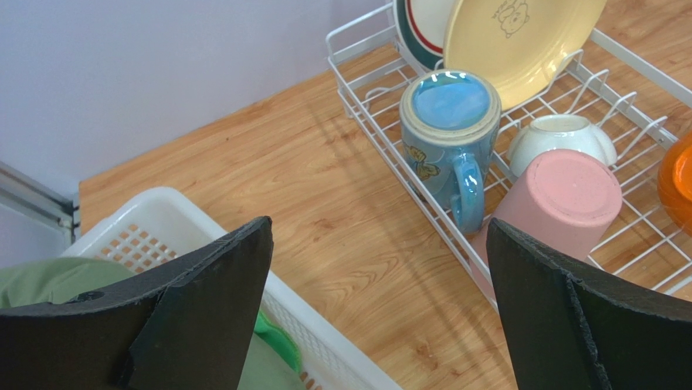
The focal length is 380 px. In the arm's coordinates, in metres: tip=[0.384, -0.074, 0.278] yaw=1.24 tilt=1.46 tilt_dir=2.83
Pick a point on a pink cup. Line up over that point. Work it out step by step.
Pink cup: pixel (561, 202)
Going straight down, the gripper lands at: (422, 351)
Offset right in the image ≈ 0.101 m
Offset up in the image ≈ 0.055 m
Image right, in the arm's axes = (cos(yaw), sin(yaw)) = (cos(1.24), sin(1.24)) = (0.325, 0.946)
Image up, in the arm's axes = (-sin(yaw), cos(yaw)) = (-0.946, 0.325)
Move = offset right × image right + offset up × image up = 0.101 × (0.325, 0.946) + 0.055 × (-0.946, 0.325) = (-0.019, 0.113) m
New position = tip + move = (0.384, -0.074) + (-0.019, 0.113) = (0.365, 0.039) m
Distance to move = √((-0.019)² + 0.113²) = 0.115 m
Lined up before the move (within 0.02 m)? 0.115 ≥ 0.02, so no
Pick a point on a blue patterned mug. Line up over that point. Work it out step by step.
Blue patterned mug: pixel (449, 107)
Going straight down, the gripper lands at: (422, 351)
Offset right in the image ≈ 0.040 m
Offset up in the image ≈ 0.157 m
Image right, in the arm's axes = (cos(yaw), sin(yaw)) = (cos(1.24), sin(1.24)) = (0.325, 0.946)
Image up, in the arm's axes = (-sin(yaw), cos(yaw)) = (-0.946, 0.325)
Move = offset right × image right + offset up × image up = 0.040 × (0.325, 0.946) + 0.157 × (-0.946, 0.325) = (-0.136, 0.089) m
New position = tip + move = (0.384, -0.074) + (-0.136, 0.089) = (0.248, 0.015) m
Distance to move = √((-0.136)² + 0.089²) = 0.163 m
Lined up before the move (within 0.02 m)? 0.163 ≥ 0.02, so no
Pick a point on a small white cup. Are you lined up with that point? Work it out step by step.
Small white cup: pixel (559, 130)
Going straight down, the gripper lands at: (422, 351)
Offset right in the image ≈ 0.139 m
Offset up in the image ≈ 0.163 m
Image right, in the arm's axes = (cos(yaw), sin(yaw)) = (cos(1.24), sin(1.24)) = (0.325, 0.946)
Image up, in the arm's axes = (-sin(yaw), cos(yaw)) = (-0.946, 0.325)
Move = offset right × image right + offset up × image up = 0.139 × (0.325, 0.946) + 0.163 × (-0.946, 0.325) = (-0.109, 0.184) m
New position = tip + move = (0.384, -0.074) + (-0.109, 0.184) = (0.275, 0.110) m
Distance to move = √((-0.109)² + 0.184²) = 0.214 m
Lined up (within 0.02 m)? 0.214 ≥ 0.02, so no
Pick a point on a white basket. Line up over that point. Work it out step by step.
White basket: pixel (160, 227)
Going straight down, the gripper lands at: (422, 351)
Offset right in the image ≈ -0.258 m
Offset up in the image ≈ 0.107 m
Image right, in the arm's axes = (cos(yaw), sin(yaw)) = (cos(1.24), sin(1.24)) = (0.325, 0.946)
Image up, in the arm's axes = (-sin(yaw), cos(yaw)) = (-0.946, 0.325)
Move = offset right × image right + offset up × image up = -0.258 × (0.325, 0.946) + 0.107 × (-0.946, 0.325) = (-0.185, -0.209) m
New position = tip + move = (0.384, -0.074) + (-0.185, -0.209) = (0.199, -0.283) m
Distance to move = √((-0.185)² + (-0.209)²) = 0.279 m
Lined up before the move (within 0.02 m)? 0.279 ≥ 0.02, so no
